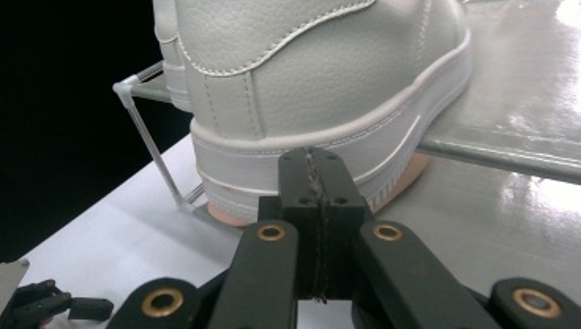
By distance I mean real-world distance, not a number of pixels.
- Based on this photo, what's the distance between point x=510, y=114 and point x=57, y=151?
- 1345 millimeters
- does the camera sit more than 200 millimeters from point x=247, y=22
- No
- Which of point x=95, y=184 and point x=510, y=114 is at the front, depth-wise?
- Point x=510, y=114
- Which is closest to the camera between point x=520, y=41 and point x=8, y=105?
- Point x=520, y=41
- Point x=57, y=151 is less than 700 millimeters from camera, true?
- No
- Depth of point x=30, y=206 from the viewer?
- 1133 millimeters
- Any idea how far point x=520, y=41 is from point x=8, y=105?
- 1297 millimeters
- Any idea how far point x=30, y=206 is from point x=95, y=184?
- 220 millimeters
